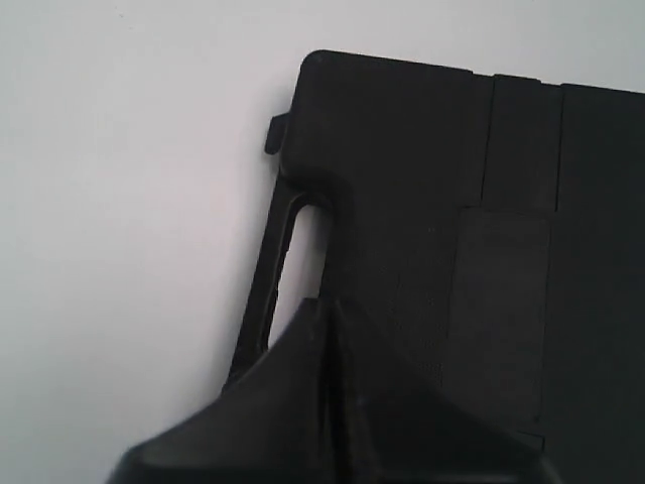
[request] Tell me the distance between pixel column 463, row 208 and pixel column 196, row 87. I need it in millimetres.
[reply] 211
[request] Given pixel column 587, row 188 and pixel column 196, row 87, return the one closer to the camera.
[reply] pixel column 587, row 188
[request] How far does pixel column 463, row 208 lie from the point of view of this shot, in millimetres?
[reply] 267
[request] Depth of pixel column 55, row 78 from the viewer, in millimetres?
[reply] 365
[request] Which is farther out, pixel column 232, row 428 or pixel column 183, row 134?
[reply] pixel column 183, row 134
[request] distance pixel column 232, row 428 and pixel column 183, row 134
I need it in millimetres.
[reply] 311
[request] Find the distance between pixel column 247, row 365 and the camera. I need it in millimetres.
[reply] 242
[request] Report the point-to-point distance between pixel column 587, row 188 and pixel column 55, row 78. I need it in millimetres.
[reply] 360
